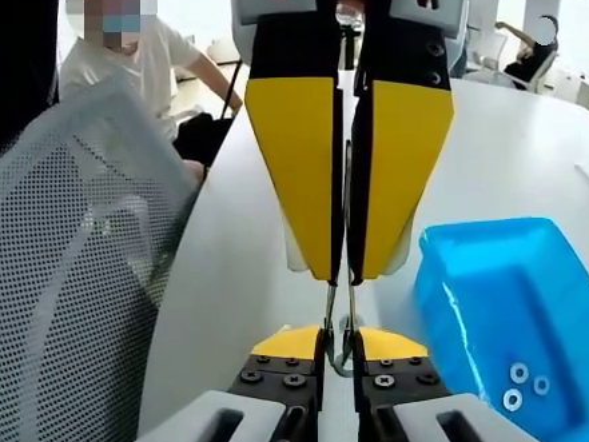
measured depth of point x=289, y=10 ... 60 mm
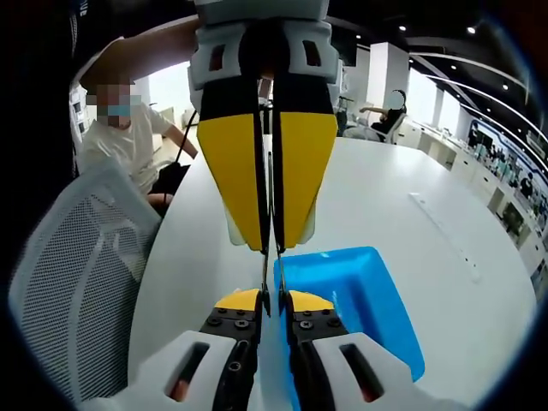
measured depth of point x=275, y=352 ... 143 mm
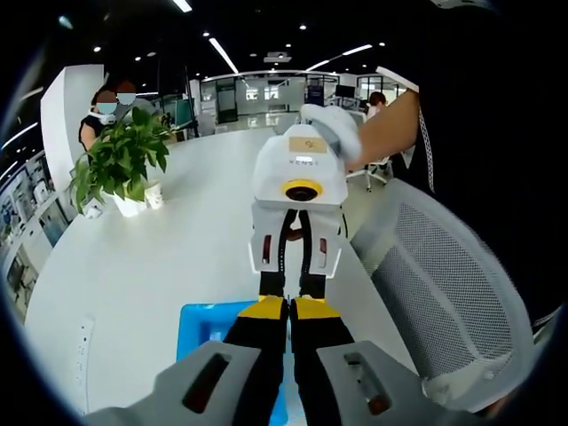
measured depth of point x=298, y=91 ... 4690 mm
